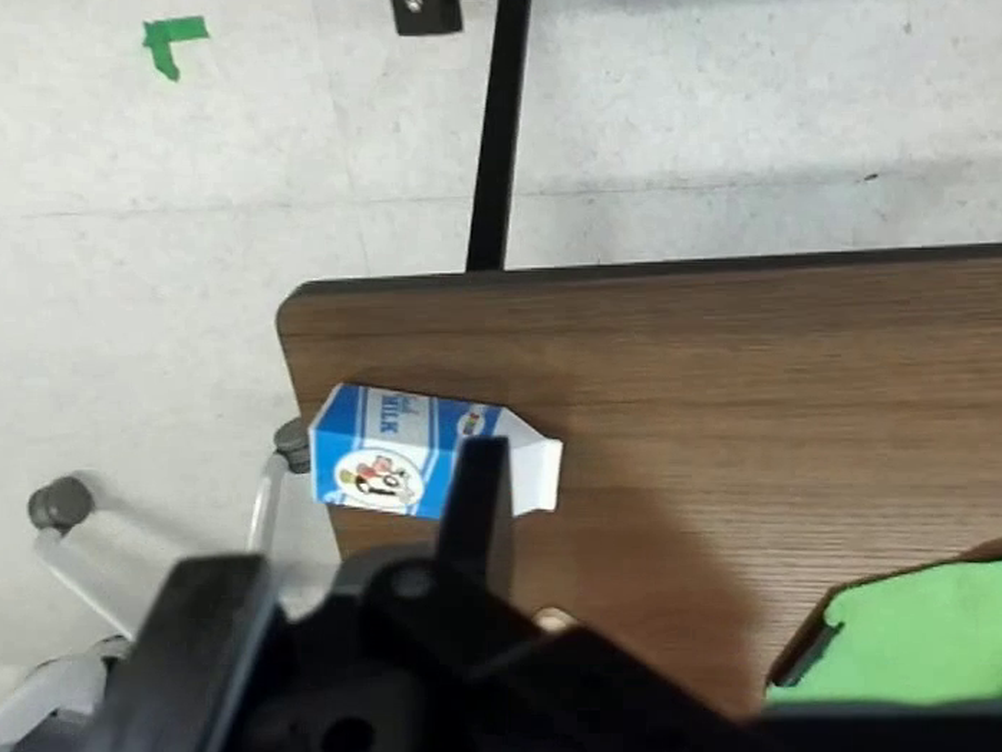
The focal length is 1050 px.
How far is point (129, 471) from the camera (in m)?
1.54
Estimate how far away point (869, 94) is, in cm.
110.4
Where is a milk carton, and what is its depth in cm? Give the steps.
Pixel: (394, 448)
Opposite edges: (423, 520), (442, 399)
Size in the image = sqrt((442 - 423)**2 + (520 - 399)**2) = 122 px
Physical size ~ 5.5 cm
Distance from the camera = focal length * physical size / size in the image = 1050 * 5.5 / 122 = 47.3 cm
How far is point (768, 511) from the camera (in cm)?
49.6
